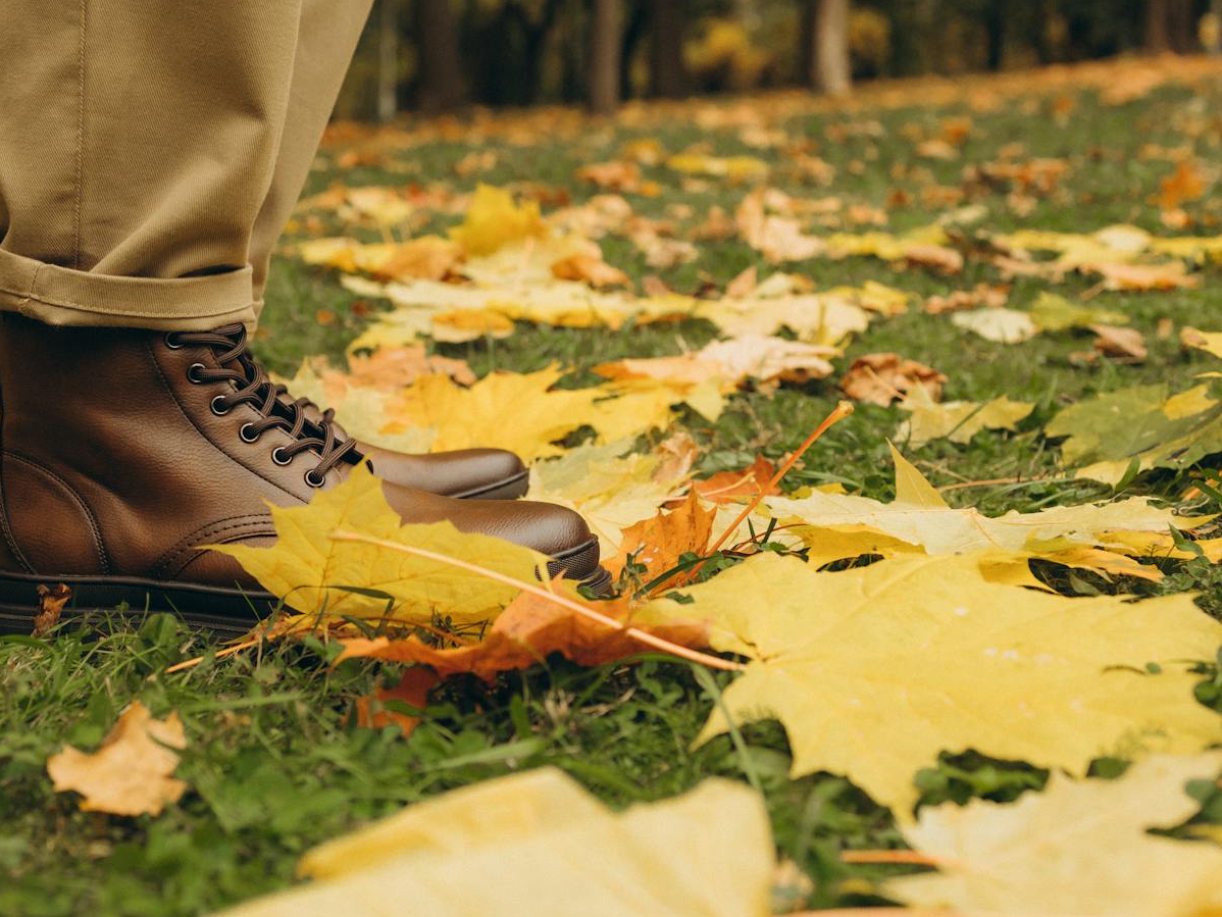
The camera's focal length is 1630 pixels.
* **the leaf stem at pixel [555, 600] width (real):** 0.3 cm.
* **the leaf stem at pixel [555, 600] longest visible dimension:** 16.8 cm.
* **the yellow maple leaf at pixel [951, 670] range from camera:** 61.3 cm.
